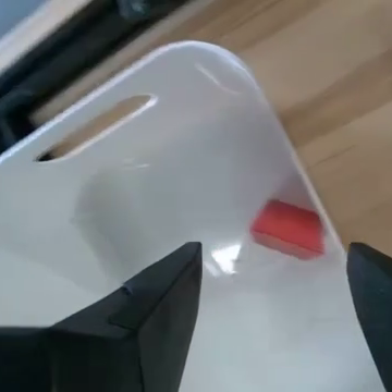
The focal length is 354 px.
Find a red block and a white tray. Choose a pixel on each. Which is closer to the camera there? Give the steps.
Red block: at (286, 228), depth ≈ 17.4 cm
White tray: at (94, 196), depth ≈ 21.5 cm
Comparison: 17.4 < 21.5
Closer to the camera: red block
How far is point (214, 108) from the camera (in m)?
0.189
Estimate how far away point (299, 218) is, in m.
0.179
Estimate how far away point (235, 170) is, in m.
0.195
